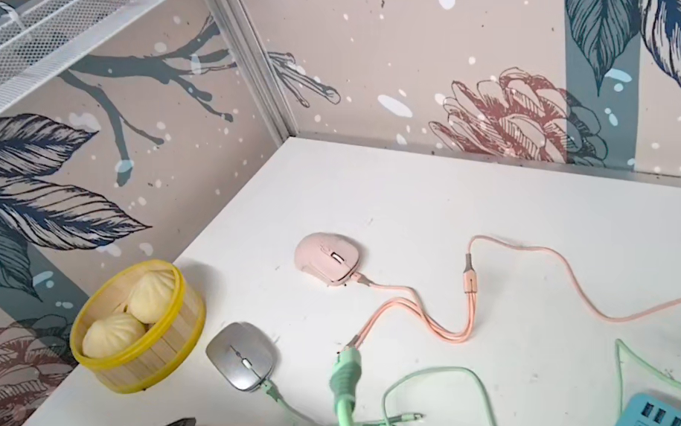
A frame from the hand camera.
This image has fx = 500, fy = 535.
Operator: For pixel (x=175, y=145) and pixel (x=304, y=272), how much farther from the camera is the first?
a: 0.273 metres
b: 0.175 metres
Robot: b
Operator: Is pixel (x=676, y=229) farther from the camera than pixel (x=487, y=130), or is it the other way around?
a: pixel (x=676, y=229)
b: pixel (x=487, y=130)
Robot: b
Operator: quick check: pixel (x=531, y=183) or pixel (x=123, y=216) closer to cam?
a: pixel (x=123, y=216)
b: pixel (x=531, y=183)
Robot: b
